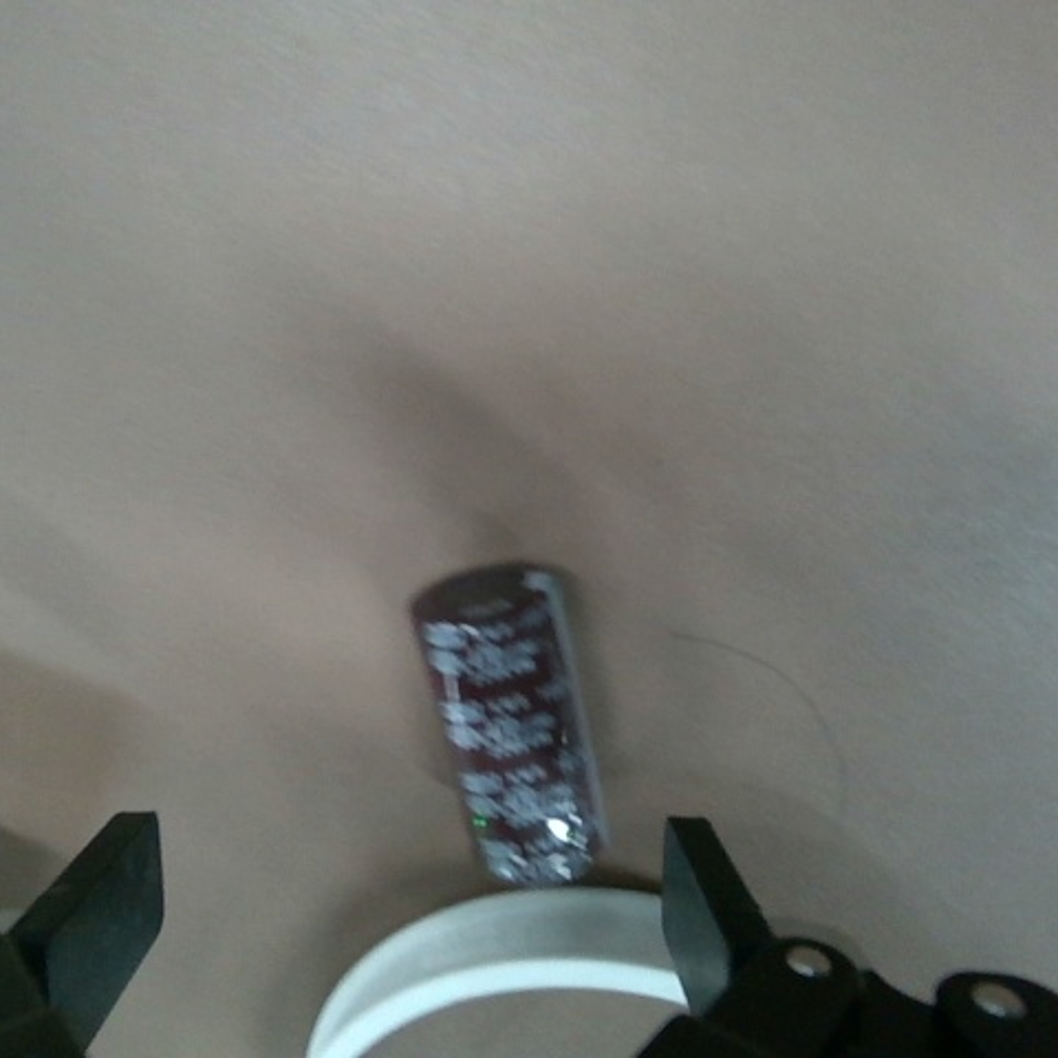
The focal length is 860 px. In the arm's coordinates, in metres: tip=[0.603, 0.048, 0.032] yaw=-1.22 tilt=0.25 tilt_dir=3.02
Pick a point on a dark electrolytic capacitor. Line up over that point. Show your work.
Dark electrolytic capacitor: at (510, 724)
Spot straight below the gripper: (440, 750)
Error right in the picture ≈ 0.018 m
Error up in the picture ≈ 0.023 m
Picture right, in the arm's axes = (cos(yaw), sin(yaw)) = (cos(-1.22), sin(-1.22)) = (0.344, -0.939)
Picture up, in the arm's axes = (-sin(yaw), cos(yaw)) = (0.939, 0.344)
Move = error right × picture right + error up × picture up = 0.018 × (0.344, -0.939) + 0.023 × (0.939, 0.344) = (0.028, -0.009) m
Target = tip + move = (0.603, 0.048) + (0.028, -0.009) = (0.631, 0.039) m
Distance to move = √(0.028² + (-0.009)²) = 0.029 m
Lined up before moving (within 0.02 m)? 0.029 ≥ 0.02, so no
